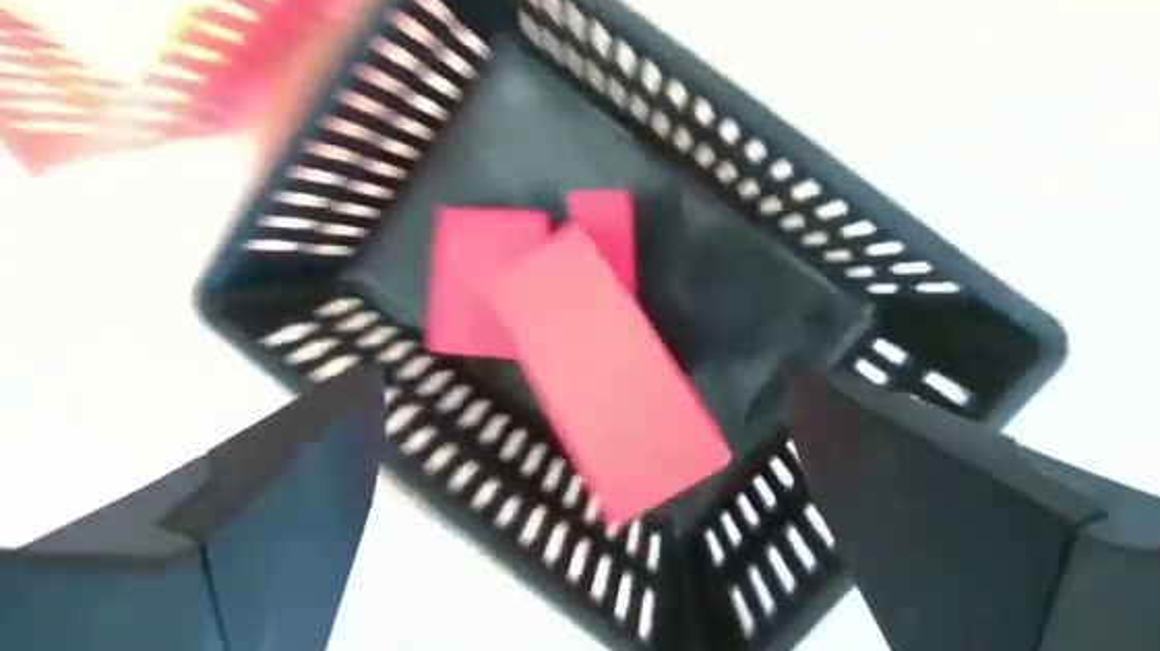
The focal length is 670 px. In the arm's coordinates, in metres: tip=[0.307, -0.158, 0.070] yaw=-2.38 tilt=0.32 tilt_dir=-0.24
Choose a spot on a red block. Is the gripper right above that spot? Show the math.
Red block: at (623, 408)
Going straight down, the gripper lands at: (607, 351)
Offset right in the picture ≈ 0.004 m
Offset up in the picture ≈ -0.012 m
Picture right, in the arm's axes = (cos(yaw), sin(yaw)) = (cos(-2.38), sin(-2.38)) = (-0.724, -0.690)
Picture up, in the arm's axes = (-sin(yaw), cos(yaw)) = (0.690, -0.724)
Move = offset right × picture right + offset up × picture up = 0.004 × (-0.724, -0.690) + (-0.012) × (0.690, -0.724) = (-0.011, 0.006) m
New position = tip + move = (0.307, -0.158) + (-0.011, 0.006) = (0.296, -0.152) m
Length of the move = √((-0.011)² + 0.006²) = 0.013 m
Lined up (within 0.02 m)? 0.013 < 0.02, so yes
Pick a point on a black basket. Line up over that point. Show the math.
Black basket: at (509, 89)
Going straight down, the gripper lands at: (607, 351)
Offset right in the picture ≈ -0.031 m
Offset up in the picture ≈ 0.065 m
Picture right, in the arm's axes = (cos(yaw), sin(yaw)) = (cos(-2.38), sin(-2.38)) = (-0.724, -0.690)
Picture up, in the arm's axes = (-sin(yaw), cos(yaw)) = (0.690, -0.724)
Move = offset right × picture right + offset up × picture up = -0.031 × (-0.724, -0.690) + 0.065 × (0.690, -0.724) = (0.067, -0.026) m
New position = tip + move = (0.307, -0.158) + (0.067, -0.026) = (0.374, -0.184) m
Length of the move = √(0.067² + (-0.026)²) = 0.072 m
Lined up before moving (within 0.02 m)? 0.072 ≥ 0.02, so no
